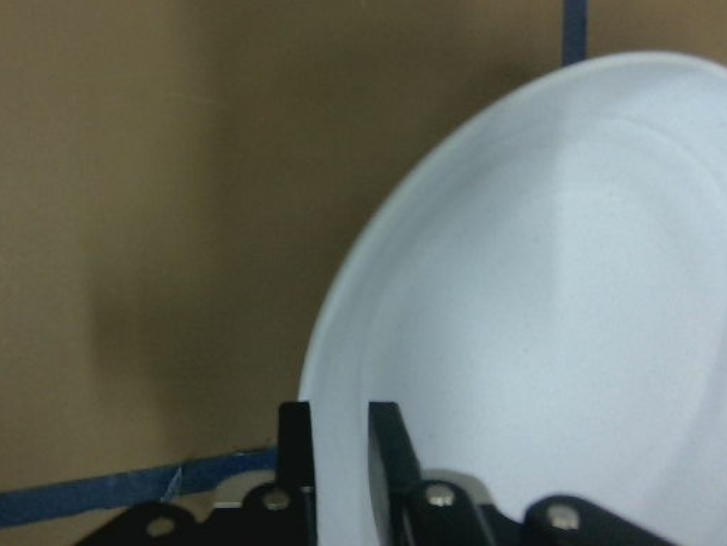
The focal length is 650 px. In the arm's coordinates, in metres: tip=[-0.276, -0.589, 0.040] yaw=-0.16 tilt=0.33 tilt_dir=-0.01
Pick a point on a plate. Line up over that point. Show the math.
Plate: pixel (533, 295)
Spot straight below the gripper: (307, 412)
Error right in the image ~ 0.081 m
Error up in the image ~ 0.024 m
Image right, in the arm's axes = (cos(yaw), sin(yaw)) = (cos(-0.16), sin(-0.16)) = (0.987, -0.159)
Image up, in the arm's axes = (-sin(yaw), cos(yaw)) = (0.159, 0.987)
Move = error right * image right + error up * image up = 0.081 * (0.987, -0.159) + 0.024 * (0.159, 0.987) = (0.084, 0.011) m
Goal = tip + move = (-0.276, -0.589) + (0.084, 0.011) = (-0.192, -0.578) m
Length of the move = sqrt(0.084**2 + 0.011**2) = 0.085 m
Lined up already (within 0.02 m)? 0.085 >= 0.02, so no
